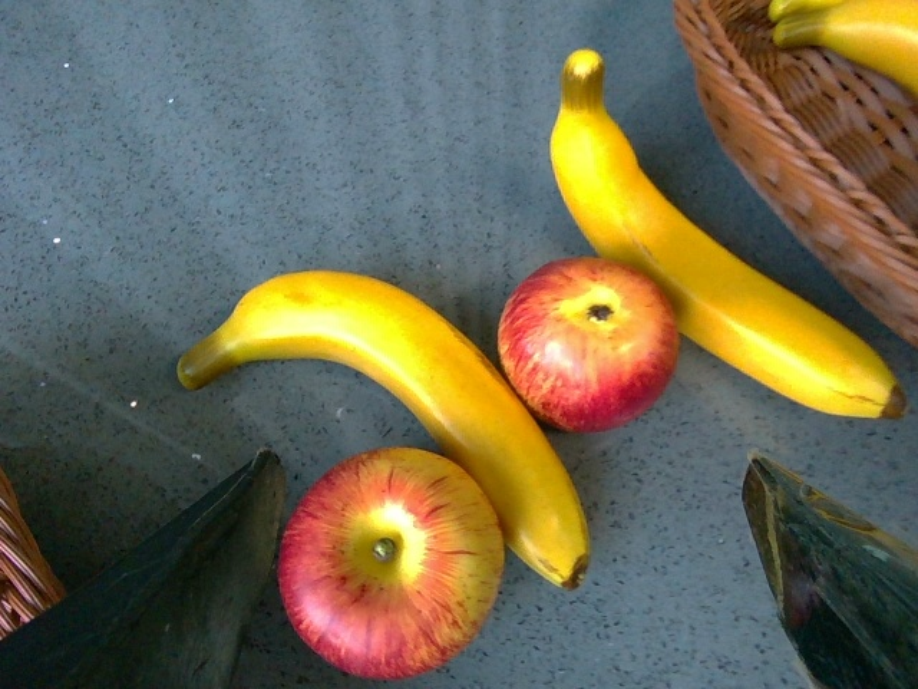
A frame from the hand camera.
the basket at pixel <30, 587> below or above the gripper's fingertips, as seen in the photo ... below
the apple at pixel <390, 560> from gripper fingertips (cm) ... 8.9
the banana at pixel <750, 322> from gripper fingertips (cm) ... 17.9
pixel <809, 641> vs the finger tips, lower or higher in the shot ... lower
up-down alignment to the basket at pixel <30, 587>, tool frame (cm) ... down: 6.6
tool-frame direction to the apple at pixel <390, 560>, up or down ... down
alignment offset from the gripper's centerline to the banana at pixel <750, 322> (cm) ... right: 11.3, then down: 3.8
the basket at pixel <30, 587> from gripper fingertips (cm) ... 14.6
